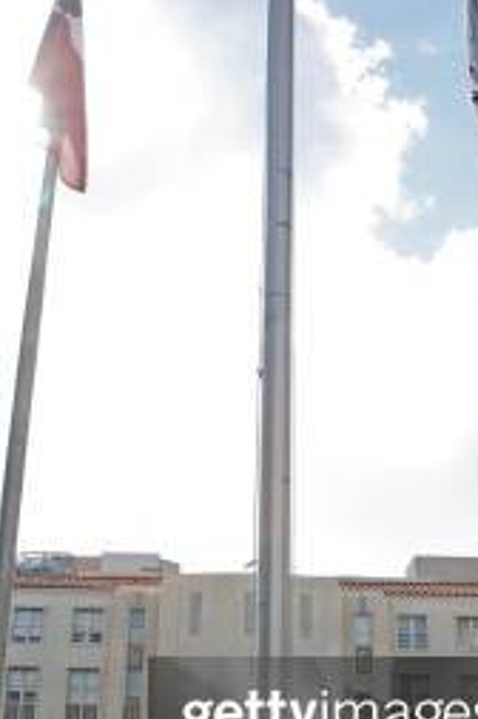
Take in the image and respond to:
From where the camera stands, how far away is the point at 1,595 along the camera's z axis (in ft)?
28.4

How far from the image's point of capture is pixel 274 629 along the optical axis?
6.77 meters

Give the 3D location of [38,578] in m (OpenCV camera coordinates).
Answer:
(-11.17, 12.32, 60.97)

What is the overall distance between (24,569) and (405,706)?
83.1 ft

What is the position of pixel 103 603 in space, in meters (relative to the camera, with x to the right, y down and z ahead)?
(-7.36, 13.44, 59.40)

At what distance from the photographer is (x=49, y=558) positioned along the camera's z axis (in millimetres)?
68067

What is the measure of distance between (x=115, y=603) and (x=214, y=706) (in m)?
8.84

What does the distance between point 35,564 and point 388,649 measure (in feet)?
76.6

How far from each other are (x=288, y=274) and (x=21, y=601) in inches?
2163

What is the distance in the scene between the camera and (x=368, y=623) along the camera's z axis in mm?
56661

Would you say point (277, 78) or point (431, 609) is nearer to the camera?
point (277, 78)

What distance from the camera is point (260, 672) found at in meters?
6.46

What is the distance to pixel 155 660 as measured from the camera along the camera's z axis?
5371 centimetres

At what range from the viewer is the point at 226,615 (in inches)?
2163

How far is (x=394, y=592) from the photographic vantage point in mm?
57485

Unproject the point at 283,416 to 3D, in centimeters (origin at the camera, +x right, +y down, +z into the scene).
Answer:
(30, 39, 727)

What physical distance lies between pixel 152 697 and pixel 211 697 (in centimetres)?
294

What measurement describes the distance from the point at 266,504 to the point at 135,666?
169 ft

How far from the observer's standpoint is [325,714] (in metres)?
49.6
